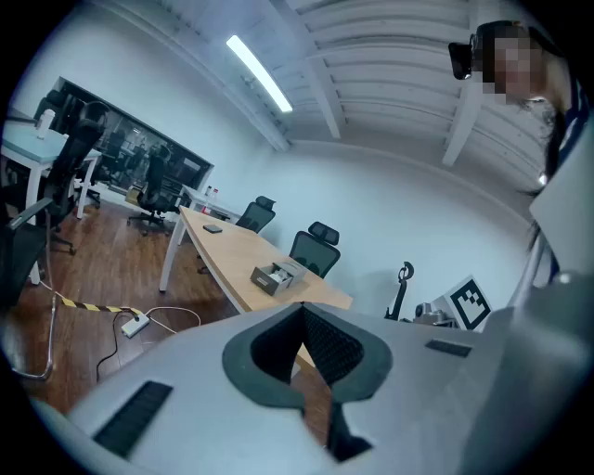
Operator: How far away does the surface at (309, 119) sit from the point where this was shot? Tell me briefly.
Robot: The surface at (309, 119) sits 227.3cm from the camera.
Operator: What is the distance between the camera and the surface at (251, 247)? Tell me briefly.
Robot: From the viewpoint of this photo, the surface at (251, 247) is 90.3cm away.
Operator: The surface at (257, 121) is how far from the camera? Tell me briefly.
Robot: Seen from the camera, the surface at (257, 121) lies at a depth of 208.2cm.
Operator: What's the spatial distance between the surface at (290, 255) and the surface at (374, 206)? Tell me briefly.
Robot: A string stretched from the surface at (290, 255) to the surface at (374, 206) would measure 129.4cm.
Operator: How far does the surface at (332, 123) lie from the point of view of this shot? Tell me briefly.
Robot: The distance from the camera to the surface at (332, 123) is 177.7cm.
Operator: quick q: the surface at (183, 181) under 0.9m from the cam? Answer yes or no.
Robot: No
